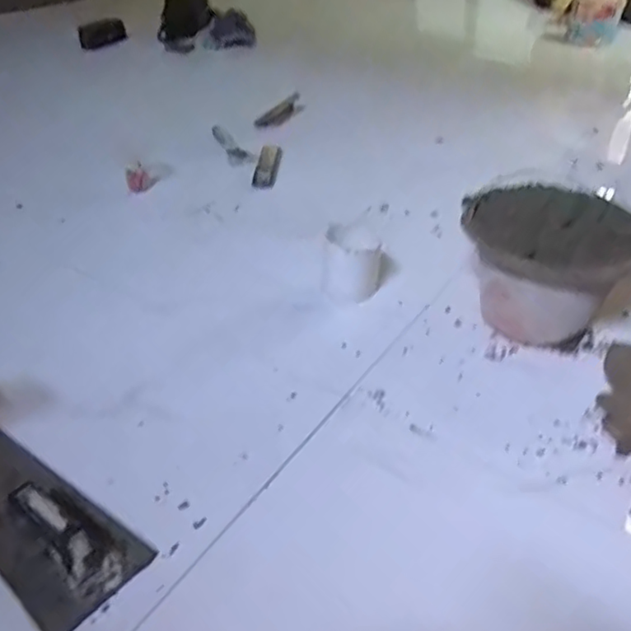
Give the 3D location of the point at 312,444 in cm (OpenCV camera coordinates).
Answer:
(-0.3, 15.3, 73.9)

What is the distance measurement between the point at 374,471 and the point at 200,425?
0.716 ft

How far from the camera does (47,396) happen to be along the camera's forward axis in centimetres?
76.5

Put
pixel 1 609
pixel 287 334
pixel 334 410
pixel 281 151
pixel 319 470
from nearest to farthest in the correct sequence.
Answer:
pixel 1 609
pixel 319 470
pixel 334 410
pixel 287 334
pixel 281 151

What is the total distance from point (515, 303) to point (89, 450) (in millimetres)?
575

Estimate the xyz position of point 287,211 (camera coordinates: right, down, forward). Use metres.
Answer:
(-0.053, -0.199, 1.184)

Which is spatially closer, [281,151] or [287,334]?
[287,334]

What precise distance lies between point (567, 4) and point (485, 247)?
210.5cm

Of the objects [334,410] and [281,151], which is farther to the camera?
[281,151]

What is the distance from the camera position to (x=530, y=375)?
0.846 m

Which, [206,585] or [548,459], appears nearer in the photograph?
[206,585]

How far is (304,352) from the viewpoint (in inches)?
34.54

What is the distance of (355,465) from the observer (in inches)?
28.05

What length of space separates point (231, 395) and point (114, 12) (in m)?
1.860

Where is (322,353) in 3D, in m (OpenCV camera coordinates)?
(0.010, 0.054, 0.875)

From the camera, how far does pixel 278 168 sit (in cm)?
131.1

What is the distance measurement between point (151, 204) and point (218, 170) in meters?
0.175

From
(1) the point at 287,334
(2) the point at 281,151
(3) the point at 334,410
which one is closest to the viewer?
(3) the point at 334,410

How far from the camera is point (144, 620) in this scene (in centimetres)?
57.2

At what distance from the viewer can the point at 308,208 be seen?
119.0 cm

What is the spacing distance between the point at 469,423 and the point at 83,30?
5.719 ft

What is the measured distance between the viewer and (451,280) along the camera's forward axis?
1.007 metres

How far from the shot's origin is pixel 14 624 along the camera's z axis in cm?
56.0
